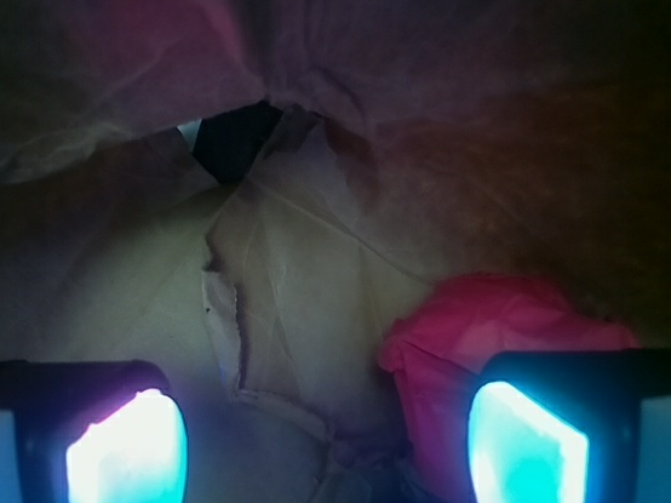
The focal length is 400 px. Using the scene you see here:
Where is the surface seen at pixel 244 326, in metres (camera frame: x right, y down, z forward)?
(-0.022, 0.018, 0.096)

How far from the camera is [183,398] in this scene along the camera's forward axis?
0.324 feet

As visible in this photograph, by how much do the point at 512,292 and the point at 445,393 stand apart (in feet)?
0.085

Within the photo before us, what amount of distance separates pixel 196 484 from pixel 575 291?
0.367ft

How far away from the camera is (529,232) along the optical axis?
10.7cm

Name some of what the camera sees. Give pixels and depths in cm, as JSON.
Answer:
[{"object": "red paper", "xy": [477, 323], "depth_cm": 8.2}]

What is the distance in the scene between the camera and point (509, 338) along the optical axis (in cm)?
7.9

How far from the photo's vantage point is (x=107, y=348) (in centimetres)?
9.5

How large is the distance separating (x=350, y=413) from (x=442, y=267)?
0.048m

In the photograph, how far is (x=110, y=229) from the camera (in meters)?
0.096

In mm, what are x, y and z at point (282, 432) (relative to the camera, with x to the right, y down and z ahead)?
(-13, 47, 102)

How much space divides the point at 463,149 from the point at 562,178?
23mm

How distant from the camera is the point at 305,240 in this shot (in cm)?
11.2

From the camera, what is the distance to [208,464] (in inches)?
3.78

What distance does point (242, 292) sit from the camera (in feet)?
0.325
